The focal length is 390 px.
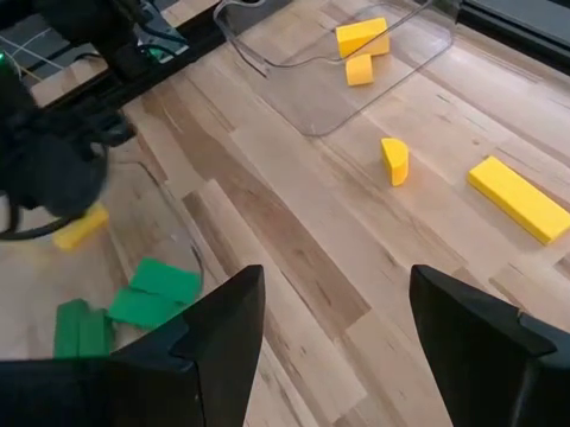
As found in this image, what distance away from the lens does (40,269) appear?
1.476ft

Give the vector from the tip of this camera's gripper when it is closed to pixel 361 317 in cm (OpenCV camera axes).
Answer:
(4.8, 6.8, 21.1)

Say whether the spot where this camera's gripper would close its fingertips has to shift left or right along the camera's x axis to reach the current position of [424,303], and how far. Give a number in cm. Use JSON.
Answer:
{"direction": "right", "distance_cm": 1.8}

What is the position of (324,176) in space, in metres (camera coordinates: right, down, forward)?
(0.043, -0.039, 0.407)

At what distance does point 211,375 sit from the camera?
6.4 centimetres

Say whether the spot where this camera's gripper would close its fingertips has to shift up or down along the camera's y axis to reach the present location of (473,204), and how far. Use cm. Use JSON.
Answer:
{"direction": "up", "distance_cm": 2.7}

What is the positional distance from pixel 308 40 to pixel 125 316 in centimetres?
42.0

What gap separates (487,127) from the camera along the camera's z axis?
0.382 meters

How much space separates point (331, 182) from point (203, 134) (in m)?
0.189

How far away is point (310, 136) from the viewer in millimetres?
440

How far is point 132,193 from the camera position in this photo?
473 mm

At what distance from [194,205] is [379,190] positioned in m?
0.203

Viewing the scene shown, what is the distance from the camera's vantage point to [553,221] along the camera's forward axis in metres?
0.300

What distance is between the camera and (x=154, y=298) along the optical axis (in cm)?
36.1

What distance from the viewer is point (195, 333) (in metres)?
0.067

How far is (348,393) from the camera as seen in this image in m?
0.293

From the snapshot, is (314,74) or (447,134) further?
(447,134)

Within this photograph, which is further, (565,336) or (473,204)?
(473,204)

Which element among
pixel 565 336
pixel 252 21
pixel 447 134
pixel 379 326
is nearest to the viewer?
pixel 565 336

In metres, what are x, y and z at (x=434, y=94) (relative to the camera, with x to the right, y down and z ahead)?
(0.168, -0.134, 0.424)

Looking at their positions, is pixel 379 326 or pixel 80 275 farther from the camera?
pixel 80 275

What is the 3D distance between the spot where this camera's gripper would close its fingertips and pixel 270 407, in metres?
0.239

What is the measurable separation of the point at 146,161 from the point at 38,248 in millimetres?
160

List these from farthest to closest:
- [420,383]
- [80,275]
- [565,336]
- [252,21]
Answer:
[252,21] → [80,275] → [420,383] → [565,336]

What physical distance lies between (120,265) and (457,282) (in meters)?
0.397

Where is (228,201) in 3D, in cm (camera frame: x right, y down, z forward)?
(-6.0, -1.4, 42.6)

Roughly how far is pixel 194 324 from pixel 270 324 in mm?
280
